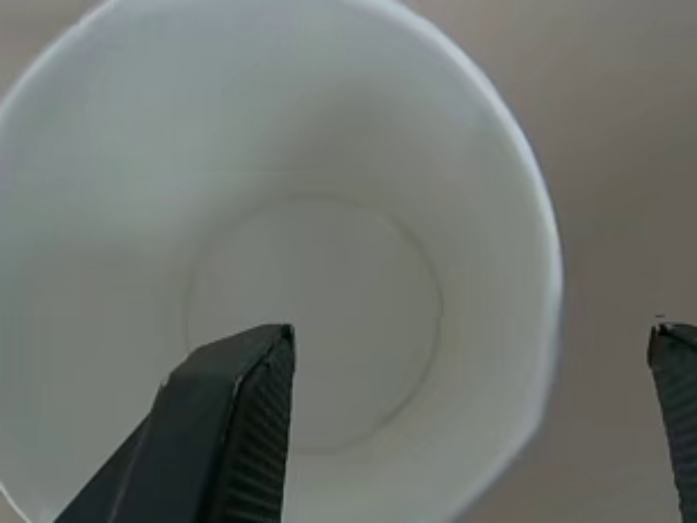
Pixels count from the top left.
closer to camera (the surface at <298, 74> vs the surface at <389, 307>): the surface at <298, 74>
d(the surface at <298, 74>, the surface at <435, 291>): 0.061 metres
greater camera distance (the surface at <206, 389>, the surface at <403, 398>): the surface at <403, 398>
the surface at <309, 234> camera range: 0.187 metres
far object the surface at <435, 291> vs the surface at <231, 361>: the surface at <435, 291>
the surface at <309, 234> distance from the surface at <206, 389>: 0.111 metres
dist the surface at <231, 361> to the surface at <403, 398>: 0.093 metres
